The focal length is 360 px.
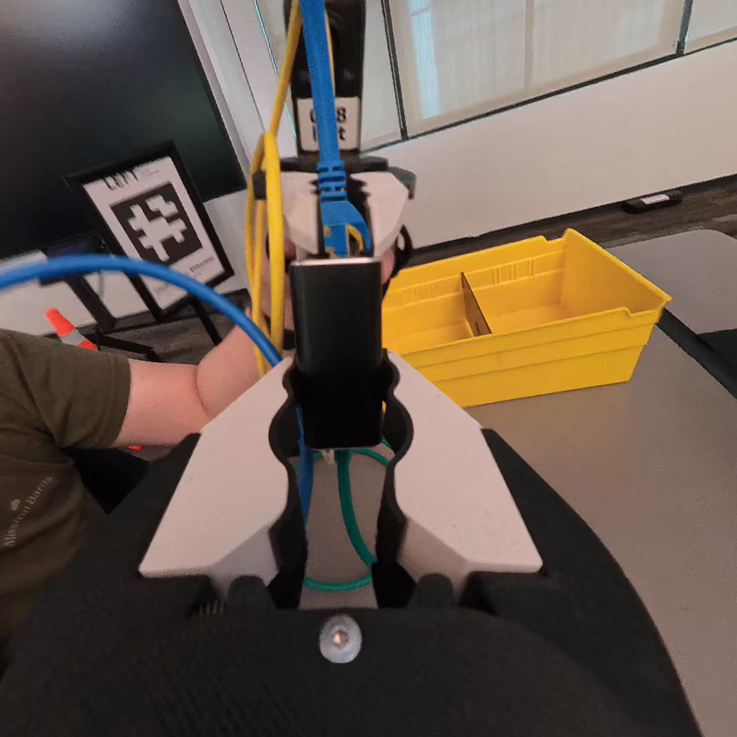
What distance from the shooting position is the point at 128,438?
0.408 meters

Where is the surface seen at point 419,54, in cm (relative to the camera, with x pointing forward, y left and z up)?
(229.5, -28.2, 186.0)

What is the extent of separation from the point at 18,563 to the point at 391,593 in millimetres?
347

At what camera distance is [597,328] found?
1.173ft

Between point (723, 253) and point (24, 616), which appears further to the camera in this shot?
point (723, 253)

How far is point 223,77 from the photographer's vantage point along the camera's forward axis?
2.160 m

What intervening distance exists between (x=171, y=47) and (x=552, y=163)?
2302 millimetres

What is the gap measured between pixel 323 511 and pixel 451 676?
34.0 centimetres

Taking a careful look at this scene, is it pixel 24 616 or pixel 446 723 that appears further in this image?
pixel 24 616

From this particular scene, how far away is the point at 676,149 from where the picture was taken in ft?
8.088

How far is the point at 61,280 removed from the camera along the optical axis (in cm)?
155.9

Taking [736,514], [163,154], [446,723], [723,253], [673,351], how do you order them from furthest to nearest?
[163,154], [723,253], [673,351], [736,514], [446,723]

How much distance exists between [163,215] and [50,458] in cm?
61.1

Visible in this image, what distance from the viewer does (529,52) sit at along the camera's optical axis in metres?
2.281

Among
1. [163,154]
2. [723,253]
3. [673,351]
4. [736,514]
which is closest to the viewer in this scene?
[736,514]

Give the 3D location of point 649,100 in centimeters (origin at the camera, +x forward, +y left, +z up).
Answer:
(233.7, -163.1, 155.8)

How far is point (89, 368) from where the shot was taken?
0.377 metres

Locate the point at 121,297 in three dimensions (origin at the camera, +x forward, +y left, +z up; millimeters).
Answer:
(2963, 2100, 581)

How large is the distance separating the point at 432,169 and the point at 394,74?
57.9cm

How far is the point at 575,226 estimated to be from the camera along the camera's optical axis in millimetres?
2585

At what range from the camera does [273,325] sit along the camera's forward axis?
147mm

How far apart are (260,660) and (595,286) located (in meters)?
0.515

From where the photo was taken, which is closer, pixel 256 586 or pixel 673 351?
pixel 256 586
